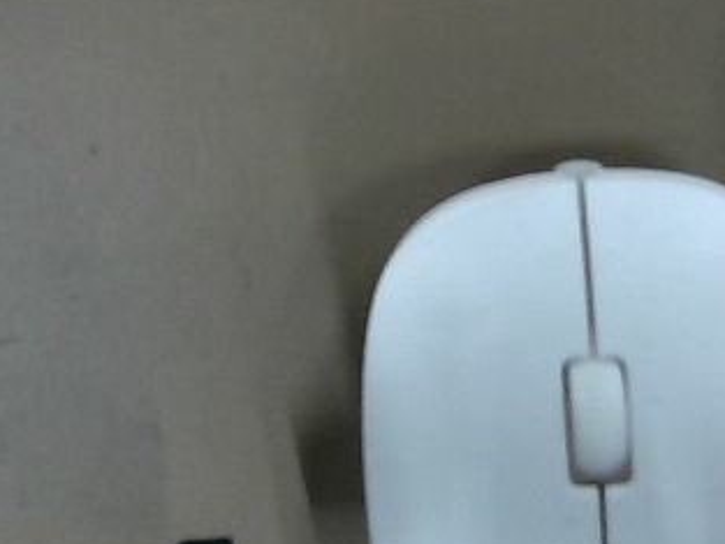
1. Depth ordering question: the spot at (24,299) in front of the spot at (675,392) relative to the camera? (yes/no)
no
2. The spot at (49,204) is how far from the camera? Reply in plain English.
The spot at (49,204) appears at a camera distance of 14.9 cm.
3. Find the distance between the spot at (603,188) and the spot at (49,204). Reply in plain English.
The direct distance between the spot at (603,188) and the spot at (49,204) works out to 7.4 cm.
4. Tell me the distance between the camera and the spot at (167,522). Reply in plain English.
In camera coordinates, the spot at (167,522) has a depth of 16.7 cm.
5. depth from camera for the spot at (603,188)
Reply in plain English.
The picture puts the spot at (603,188) at a depth of 12.5 cm.
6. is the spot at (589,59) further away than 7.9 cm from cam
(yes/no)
yes
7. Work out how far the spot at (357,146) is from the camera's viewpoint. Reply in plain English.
The z-distance from the camera to the spot at (357,146) is 14.0 cm.
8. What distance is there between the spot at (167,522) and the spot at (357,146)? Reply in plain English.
Straight-line distance, the spot at (167,522) to the spot at (357,146): 6.5 cm.
